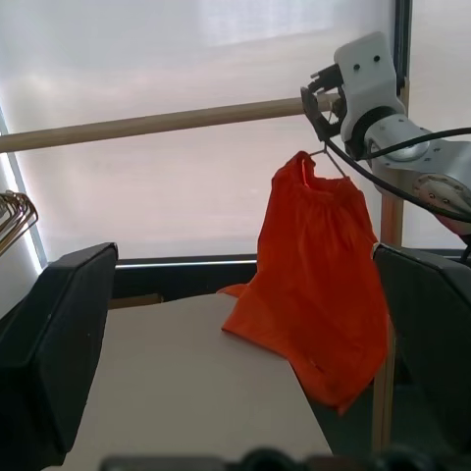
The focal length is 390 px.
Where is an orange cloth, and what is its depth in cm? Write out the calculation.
Pixel: (313, 306)
Edges: (285, 358), (363, 196)
Size in pixels = √((363 − 285)² + (358 − 196)²) = 180 px
Real size ≈ 25.9 cm
Depth = focal length × real size ÷ size in pixels = 390 × 25.9 ÷ 180 = 56.1 cm
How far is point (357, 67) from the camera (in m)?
0.344
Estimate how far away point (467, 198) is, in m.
0.312
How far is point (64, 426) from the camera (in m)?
0.070
